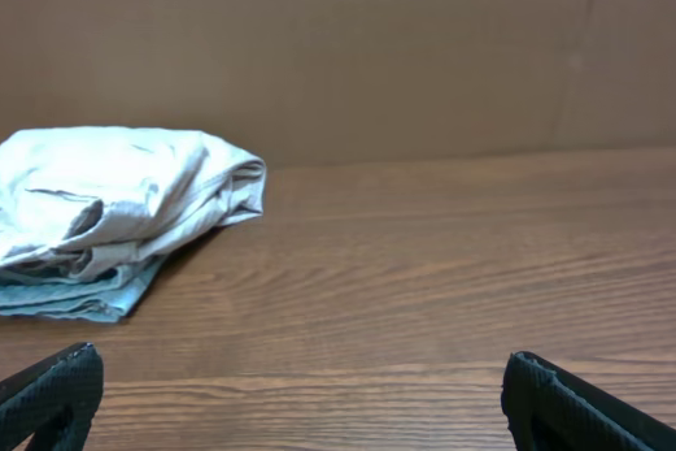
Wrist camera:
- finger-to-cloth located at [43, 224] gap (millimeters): 355
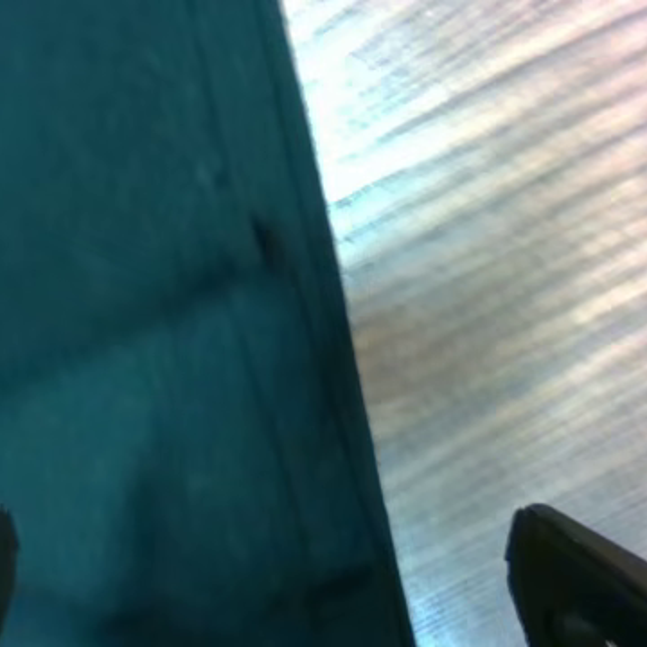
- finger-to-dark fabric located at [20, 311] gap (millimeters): 106
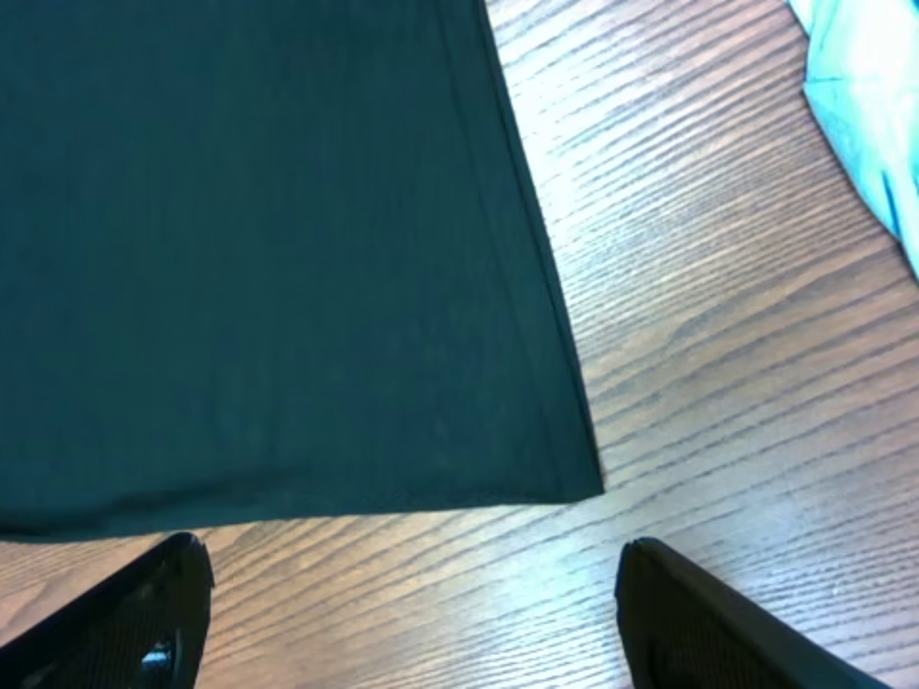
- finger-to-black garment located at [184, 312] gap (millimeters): 278
